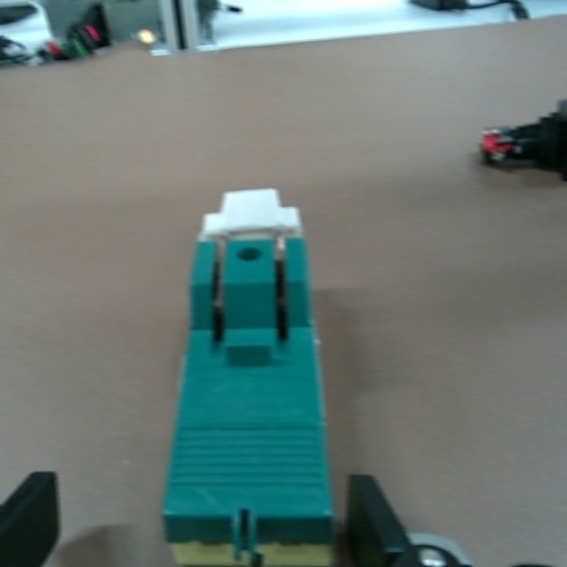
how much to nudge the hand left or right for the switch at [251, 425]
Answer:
0.6 inches right
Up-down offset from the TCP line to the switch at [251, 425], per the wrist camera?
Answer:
1.2 inches up
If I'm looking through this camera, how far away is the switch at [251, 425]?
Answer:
5.7 inches
